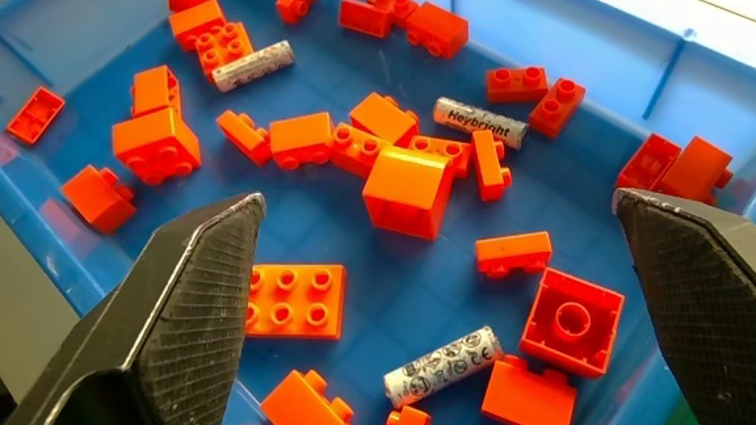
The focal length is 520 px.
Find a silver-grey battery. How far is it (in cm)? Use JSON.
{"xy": [475, 350], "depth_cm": 19.6}
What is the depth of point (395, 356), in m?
0.211
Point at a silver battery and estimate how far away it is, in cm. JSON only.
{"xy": [454, 114], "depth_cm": 25.8}
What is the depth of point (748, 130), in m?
0.216
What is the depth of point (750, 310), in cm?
6.4
